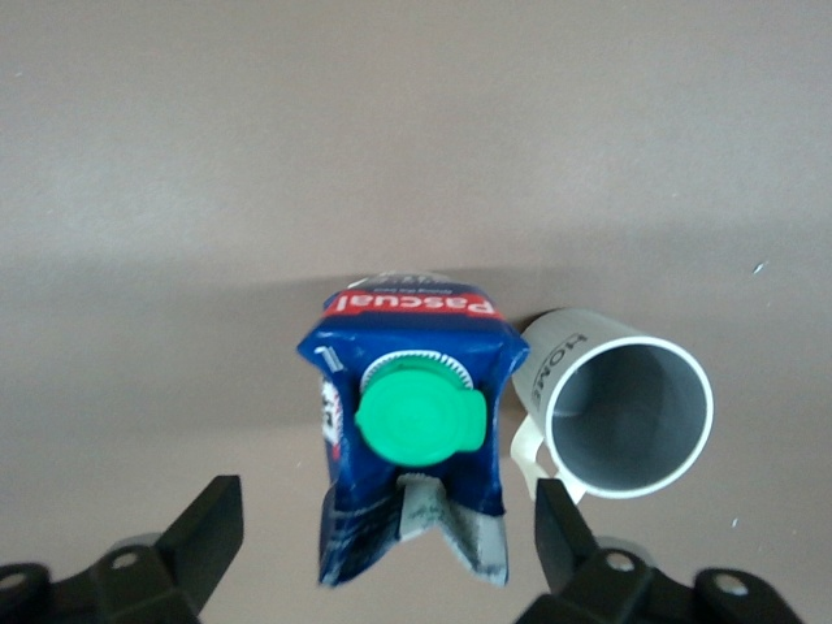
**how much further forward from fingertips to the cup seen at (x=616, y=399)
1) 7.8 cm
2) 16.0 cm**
2

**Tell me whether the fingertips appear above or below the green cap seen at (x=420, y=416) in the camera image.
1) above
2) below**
2

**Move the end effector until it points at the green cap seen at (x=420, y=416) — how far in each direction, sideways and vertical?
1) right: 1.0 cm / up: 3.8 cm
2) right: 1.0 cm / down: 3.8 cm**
1

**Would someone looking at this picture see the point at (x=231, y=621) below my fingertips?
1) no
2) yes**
2

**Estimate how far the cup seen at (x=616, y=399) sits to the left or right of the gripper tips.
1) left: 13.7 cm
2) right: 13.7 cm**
2

